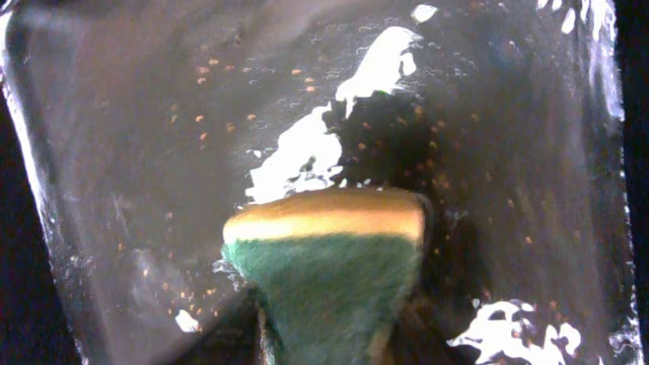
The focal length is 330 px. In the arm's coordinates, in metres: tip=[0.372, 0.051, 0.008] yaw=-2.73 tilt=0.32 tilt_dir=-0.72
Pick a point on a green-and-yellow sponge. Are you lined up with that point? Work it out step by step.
Green-and-yellow sponge: at (325, 265)
Going straight down, the gripper lands at: (320, 302)
Offset right in the image ≈ 0.004 m
Offset up in the image ≈ 0.018 m
Image right, in the arm's axes = (cos(yaw), sin(yaw)) = (cos(-2.73), sin(-2.73)) = (-0.916, -0.400)
Image up, in the arm's axes = (-sin(yaw), cos(yaw)) = (0.400, -0.916)
Move = offset right × image right + offset up × image up = 0.004 × (-0.916, -0.400) + 0.018 × (0.400, -0.916) = (0.004, -0.018) m
Goal = tip + move = (0.372, 0.051) + (0.004, -0.018) = (0.376, 0.033) m
Distance to move = √(0.004² + (-0.018)²) = 0.018 m
Lined up (within 0.02 m)? 0.018 < 0.02, so yes
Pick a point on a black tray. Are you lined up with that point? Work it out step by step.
Black tray: at (152, 152)
Going straight down, the gripper lands at: (320, 302)
Offset right in the image ≈ -0.058 m
Offset up in the image ≈ 0.042 m
Image right, in the arm's axes = (cos(yaw), sin(yaw)) = (cos(-2.73), sin(-2.73)) = (-0.916, -0.400)
Image up, in the arm's axes = (-sin(yaw), cos(yaw)) = (0.400, -0.916)
Move = offset right × image right + offset up × image up = -0.058 × (-0.916, -0.400) + 0.042 × (0.400, -0.916) = (0.070, -0.015) m
Goal = tip + move = (0.372, 0.051) + (0.070, -0.015) = (0.442, 0.036) m
Distance to move = √(0.070² + (-0.015)²) = 0.072 m
Lined up (within 0.02 m)? 0.072 ≥ 0.02, so no
